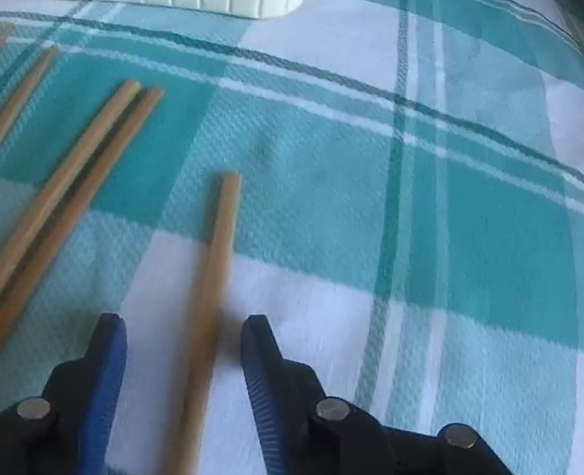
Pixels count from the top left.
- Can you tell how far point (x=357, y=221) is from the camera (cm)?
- Approximately 15.5 cm.
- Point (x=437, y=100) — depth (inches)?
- I'd say 7.7 in.
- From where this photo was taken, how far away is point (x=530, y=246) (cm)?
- Somewhere near 16.8 cm.
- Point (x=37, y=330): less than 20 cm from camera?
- yes
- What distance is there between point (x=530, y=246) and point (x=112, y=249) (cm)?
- Straight line: 16.6 cm.
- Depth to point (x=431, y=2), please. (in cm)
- 24.4 cm, roughly.
